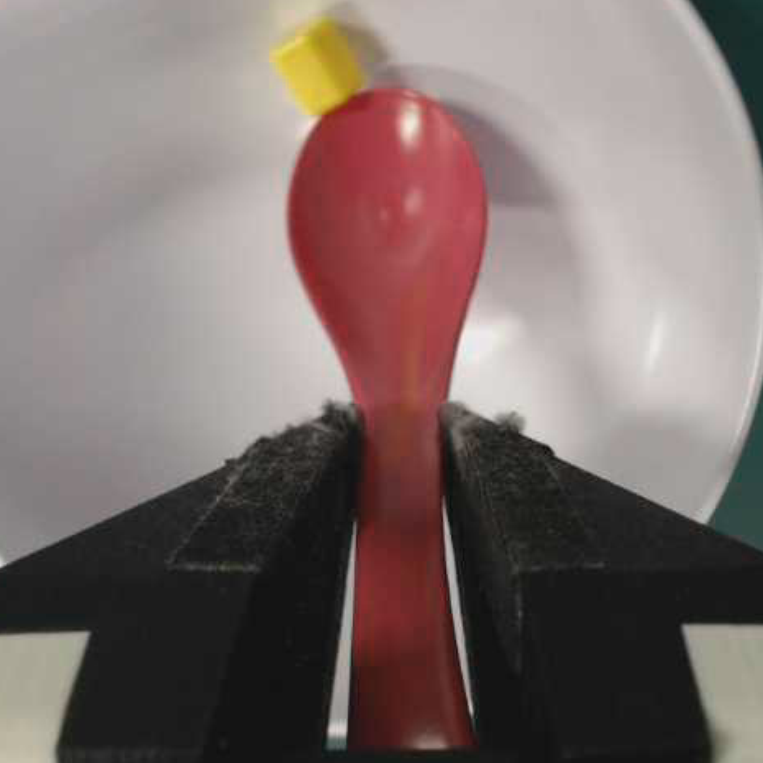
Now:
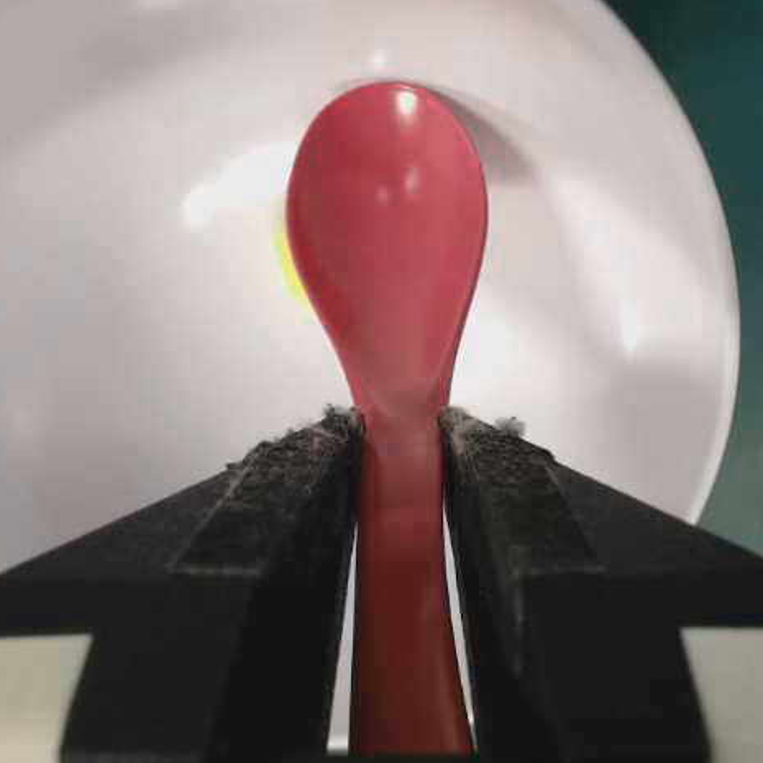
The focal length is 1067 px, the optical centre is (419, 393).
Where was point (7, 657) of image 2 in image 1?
on the gripper
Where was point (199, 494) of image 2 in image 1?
on the gripper
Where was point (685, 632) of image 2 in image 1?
on the gripper
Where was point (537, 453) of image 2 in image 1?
on the gripper
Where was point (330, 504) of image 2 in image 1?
on the gripper
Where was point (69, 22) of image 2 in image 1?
out of view
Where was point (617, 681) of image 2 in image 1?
on the gripper
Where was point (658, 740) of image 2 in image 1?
on the gripper
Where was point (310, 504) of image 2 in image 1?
on the gripper
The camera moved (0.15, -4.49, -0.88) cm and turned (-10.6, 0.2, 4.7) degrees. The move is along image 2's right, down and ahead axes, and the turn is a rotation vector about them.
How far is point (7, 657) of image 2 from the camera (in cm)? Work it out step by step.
In image 1: it moves with the camera, so can't triangulate
Estimated depth ≈ 7.6 cm
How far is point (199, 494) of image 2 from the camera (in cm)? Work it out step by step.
In image 1: it moves with the camera, so can't triangulate
Estimated depth ≈ 10.9 cm
